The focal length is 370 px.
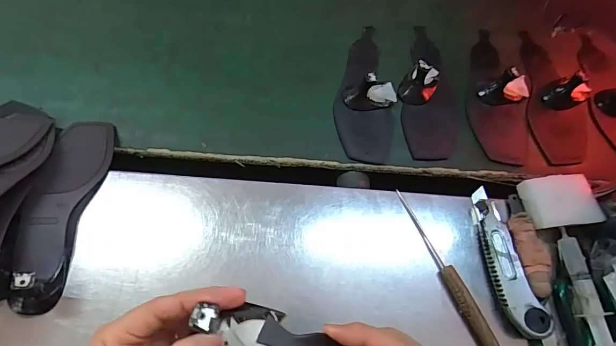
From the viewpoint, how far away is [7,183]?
373 mm

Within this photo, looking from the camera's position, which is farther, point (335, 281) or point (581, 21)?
point (581, 21)

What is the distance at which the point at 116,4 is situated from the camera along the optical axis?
0.586 metres

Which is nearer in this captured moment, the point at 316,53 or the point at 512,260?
the point at 512,260

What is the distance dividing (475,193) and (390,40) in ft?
0.887

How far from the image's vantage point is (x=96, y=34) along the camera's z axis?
22.15 inches

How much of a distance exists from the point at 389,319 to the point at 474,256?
12.2cm

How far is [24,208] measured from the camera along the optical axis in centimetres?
38.8

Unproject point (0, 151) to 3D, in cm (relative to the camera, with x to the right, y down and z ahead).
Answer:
(-33.1, -2.3, 40.0)

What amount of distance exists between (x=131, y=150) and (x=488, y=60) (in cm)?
52.3

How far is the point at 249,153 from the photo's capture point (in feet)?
1.581

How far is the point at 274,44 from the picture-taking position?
0.557m

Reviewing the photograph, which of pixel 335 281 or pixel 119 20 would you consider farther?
pixel 119 20

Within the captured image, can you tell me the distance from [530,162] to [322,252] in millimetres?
314

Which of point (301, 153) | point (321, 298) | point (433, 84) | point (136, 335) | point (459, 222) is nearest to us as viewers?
point (136, 335)

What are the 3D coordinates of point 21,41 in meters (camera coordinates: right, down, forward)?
(-0.424, -0.195, 0.549)

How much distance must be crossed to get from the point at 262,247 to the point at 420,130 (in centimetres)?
26.6

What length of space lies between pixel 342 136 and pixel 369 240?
5.79 inches

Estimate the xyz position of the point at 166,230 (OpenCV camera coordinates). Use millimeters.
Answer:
(-157, 64, 412)

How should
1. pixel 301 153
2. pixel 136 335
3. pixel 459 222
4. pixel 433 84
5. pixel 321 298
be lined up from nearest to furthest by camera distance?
pixel 136 335
pixel 321 298
pixel 459 222
pixel 301 153
pixel 433 84

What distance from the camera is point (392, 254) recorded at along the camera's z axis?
1.367 ft

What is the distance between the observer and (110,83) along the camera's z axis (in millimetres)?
522

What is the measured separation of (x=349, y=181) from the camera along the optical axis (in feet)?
1.572
